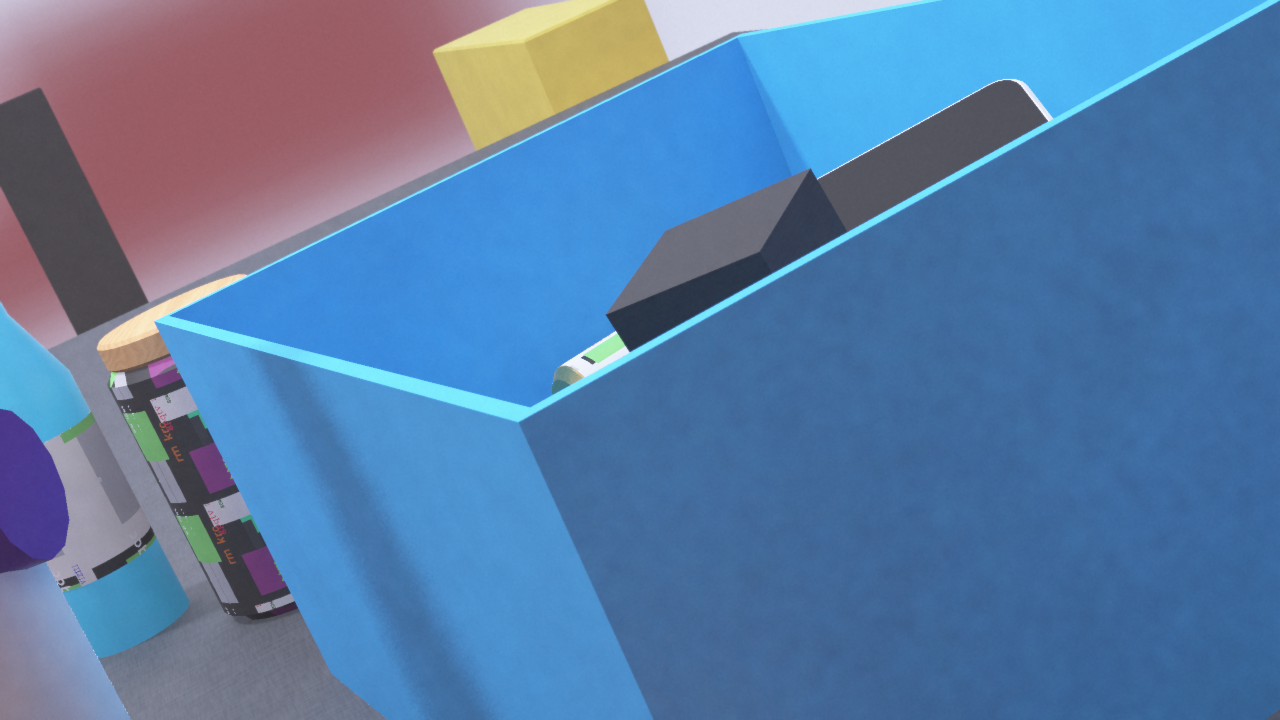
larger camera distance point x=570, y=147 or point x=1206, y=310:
Point x=570, y=147.
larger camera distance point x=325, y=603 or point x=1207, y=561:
Point x=325, y=603.
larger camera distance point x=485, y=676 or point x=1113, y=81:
Point x=1113, y=81.
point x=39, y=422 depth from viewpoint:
35.6in.
